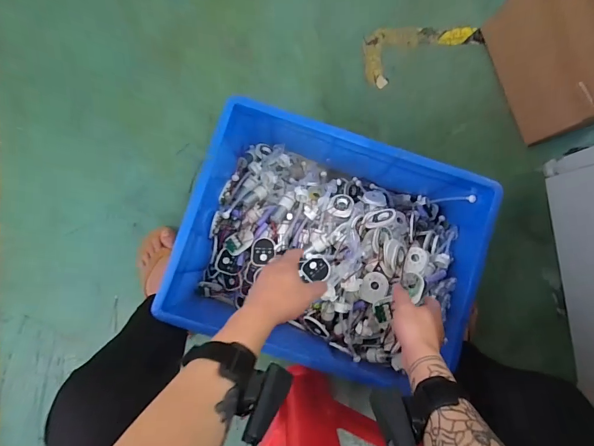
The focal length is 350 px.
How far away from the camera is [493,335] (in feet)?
3.219

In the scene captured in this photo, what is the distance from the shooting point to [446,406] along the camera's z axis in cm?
35.3

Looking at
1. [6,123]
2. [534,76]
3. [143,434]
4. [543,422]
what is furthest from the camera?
[6,123]

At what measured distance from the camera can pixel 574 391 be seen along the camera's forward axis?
381 mm

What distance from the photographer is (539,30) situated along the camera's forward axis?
0.760m

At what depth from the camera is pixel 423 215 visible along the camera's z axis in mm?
777

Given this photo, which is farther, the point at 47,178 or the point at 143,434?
the point at 47,178

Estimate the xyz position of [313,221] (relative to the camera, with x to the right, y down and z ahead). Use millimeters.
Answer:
(37, -4, 741)

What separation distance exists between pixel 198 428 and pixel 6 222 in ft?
2.752

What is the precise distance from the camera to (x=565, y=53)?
0.719 meters

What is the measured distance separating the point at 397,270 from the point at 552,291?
1.832ft

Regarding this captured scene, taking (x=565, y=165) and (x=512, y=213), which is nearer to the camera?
(x=565, y=165)

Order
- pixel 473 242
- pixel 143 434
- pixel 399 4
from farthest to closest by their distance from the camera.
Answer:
pixel 399 4
pixel 473 242
pixel 143 434

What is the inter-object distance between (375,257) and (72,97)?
81.1 centimetres

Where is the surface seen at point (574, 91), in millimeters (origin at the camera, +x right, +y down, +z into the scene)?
(594, -281, 727)

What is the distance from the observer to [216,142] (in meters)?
0.635

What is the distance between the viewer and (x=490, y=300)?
0.991 meters

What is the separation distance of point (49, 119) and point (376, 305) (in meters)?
0.867

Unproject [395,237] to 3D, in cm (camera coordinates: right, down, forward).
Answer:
(19.4, 2.8, 68.4)

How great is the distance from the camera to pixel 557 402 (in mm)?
400

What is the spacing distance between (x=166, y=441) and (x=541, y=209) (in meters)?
1.017

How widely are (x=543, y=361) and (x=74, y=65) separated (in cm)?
142.1
